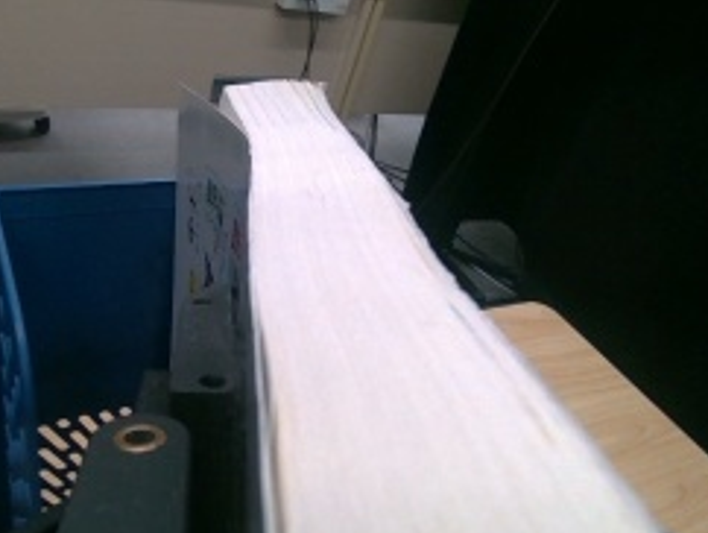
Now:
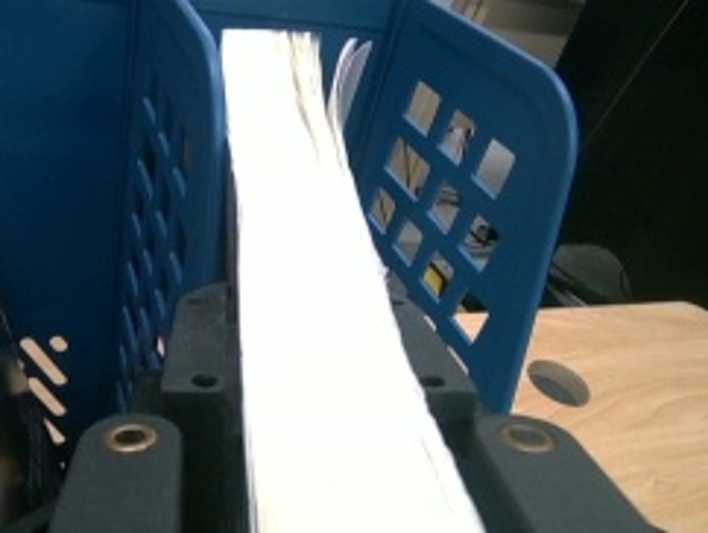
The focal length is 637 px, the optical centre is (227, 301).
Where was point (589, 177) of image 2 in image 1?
[482, 160]
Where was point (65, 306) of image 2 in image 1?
out of view
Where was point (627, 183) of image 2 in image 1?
[516, 164]
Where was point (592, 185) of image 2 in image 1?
[485, 168]
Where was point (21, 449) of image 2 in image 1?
out of view
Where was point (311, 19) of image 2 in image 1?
[129, 210]
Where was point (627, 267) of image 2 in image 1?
[520, 241]
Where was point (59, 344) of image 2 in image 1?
out of view
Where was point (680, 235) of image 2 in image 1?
[562, 211]
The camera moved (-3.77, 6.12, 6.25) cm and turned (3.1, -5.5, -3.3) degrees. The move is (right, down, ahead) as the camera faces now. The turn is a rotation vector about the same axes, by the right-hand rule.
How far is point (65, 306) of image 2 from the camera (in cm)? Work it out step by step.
Same point in image 1: out of view, so can't triangulate
Estimated depth: about 23.1 cm
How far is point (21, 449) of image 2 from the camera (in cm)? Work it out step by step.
Same point in image 1: out of view, so can't triangulate
Estimated depth: about 20.1 cm
